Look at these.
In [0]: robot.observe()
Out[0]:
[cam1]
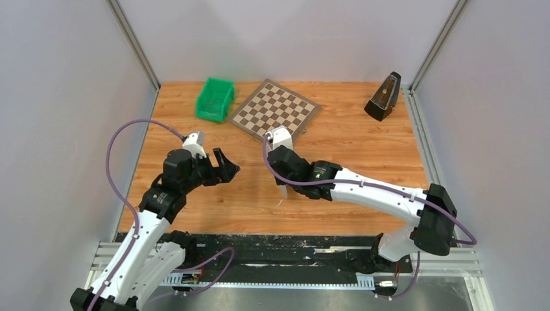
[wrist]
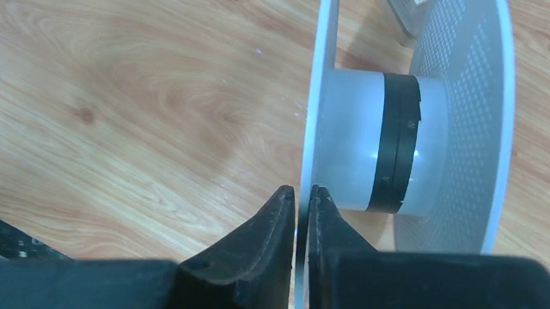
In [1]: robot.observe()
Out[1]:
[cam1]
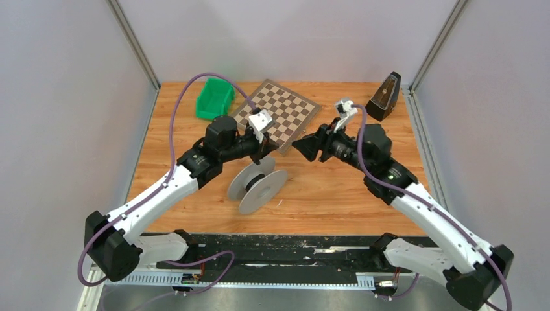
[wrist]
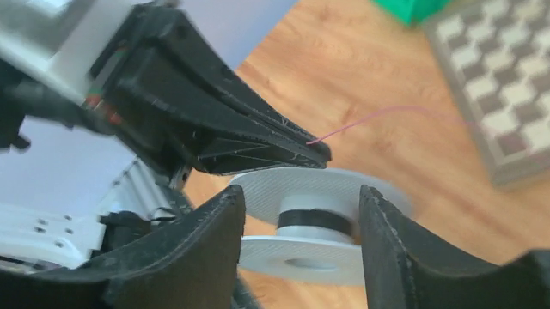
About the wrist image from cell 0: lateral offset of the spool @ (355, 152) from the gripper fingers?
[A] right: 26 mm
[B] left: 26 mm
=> A
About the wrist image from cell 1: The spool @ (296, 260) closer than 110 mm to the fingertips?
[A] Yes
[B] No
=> B
